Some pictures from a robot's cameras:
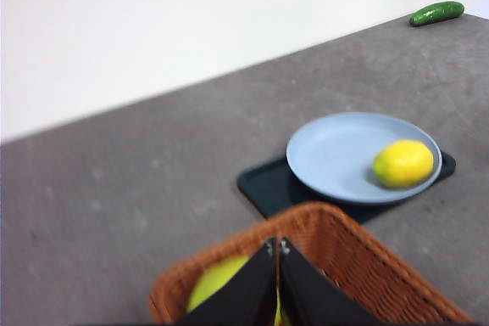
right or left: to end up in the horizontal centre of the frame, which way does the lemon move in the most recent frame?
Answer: left
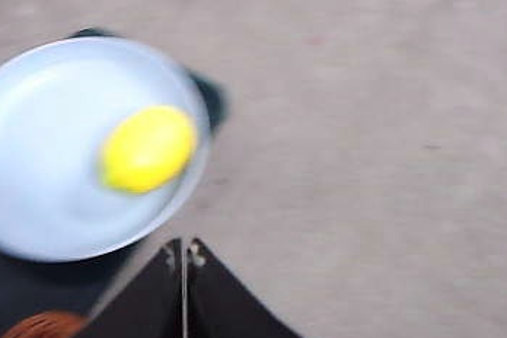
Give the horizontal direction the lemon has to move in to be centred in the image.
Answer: right
